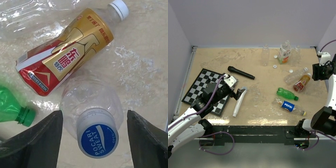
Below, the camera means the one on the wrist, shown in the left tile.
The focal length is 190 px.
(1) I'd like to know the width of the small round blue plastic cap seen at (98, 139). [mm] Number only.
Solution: 29
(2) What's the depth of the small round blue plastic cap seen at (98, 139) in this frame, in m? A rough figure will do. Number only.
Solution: 0.13
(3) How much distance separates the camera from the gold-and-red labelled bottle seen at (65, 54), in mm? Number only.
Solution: 258
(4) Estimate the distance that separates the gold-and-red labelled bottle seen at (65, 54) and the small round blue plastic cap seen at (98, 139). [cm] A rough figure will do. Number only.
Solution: 16
